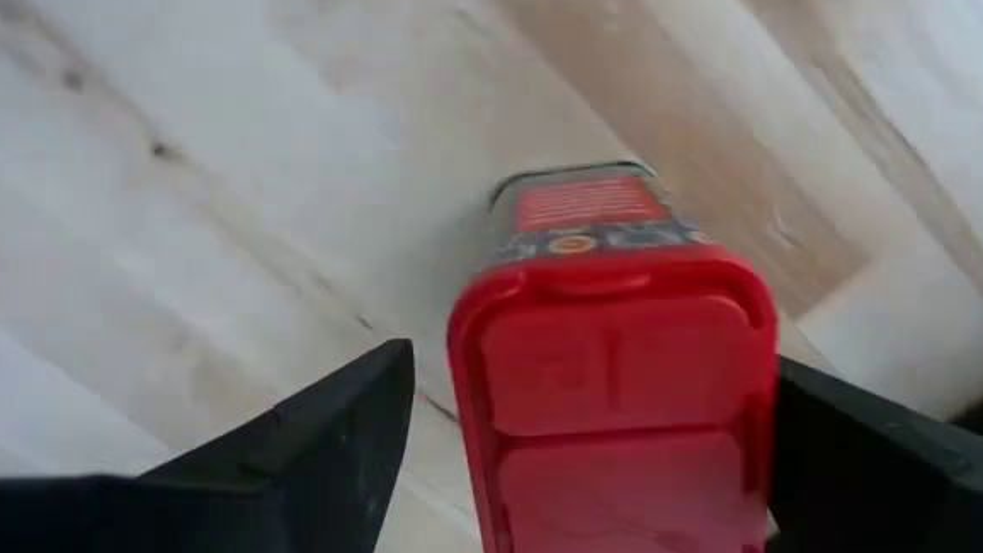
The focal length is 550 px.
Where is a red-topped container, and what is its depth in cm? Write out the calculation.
Location: (613, 327)
Endpoints: (451, 366), (774, 366)
Span in the image = 774 − 451 = 323 px
True span ≈ 4.5 cm
Depth = focal length × true span / span in the image = 550 × 4.5 / 323 = 7.7 cm
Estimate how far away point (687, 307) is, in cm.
7.2
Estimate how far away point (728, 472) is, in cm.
8.1
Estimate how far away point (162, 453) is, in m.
0.187
